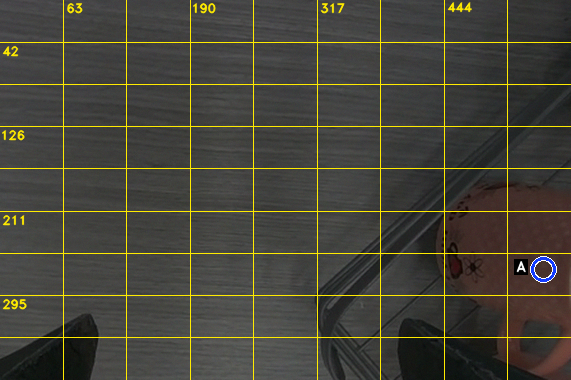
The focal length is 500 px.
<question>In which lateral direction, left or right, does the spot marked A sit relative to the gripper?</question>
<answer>right</answer>
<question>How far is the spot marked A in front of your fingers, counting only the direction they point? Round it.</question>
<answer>2 in</answer>
